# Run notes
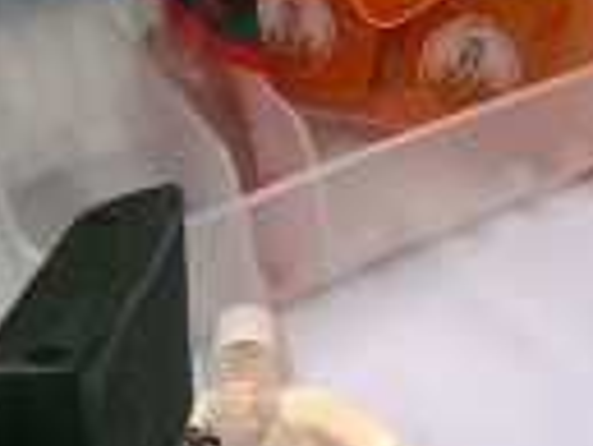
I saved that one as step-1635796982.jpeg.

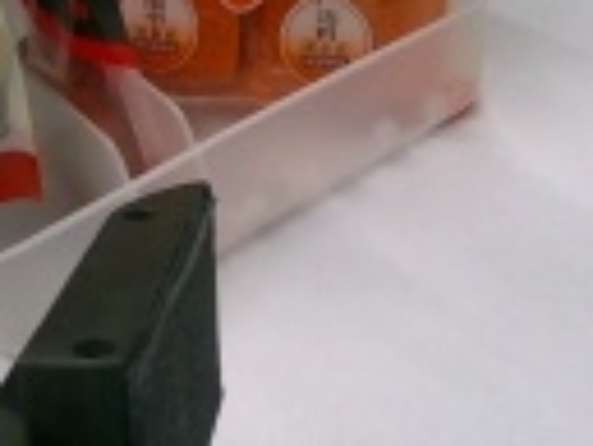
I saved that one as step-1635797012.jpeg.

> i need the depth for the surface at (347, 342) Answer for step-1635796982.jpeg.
30.6 centimetres
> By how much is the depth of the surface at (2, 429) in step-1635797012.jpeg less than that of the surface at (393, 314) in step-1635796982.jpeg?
24.3 centimetres
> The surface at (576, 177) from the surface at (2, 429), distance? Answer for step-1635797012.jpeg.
31.4 centimetres
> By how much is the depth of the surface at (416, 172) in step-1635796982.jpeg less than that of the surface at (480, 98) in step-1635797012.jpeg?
9.7 centimetres
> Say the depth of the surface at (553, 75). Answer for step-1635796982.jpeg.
34.4 centimetres
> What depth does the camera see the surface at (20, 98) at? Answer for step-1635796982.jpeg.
38.0 centimetres
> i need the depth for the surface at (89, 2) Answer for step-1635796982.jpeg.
37.4 centimetres
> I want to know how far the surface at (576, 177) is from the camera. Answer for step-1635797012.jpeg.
35.7 centimetres
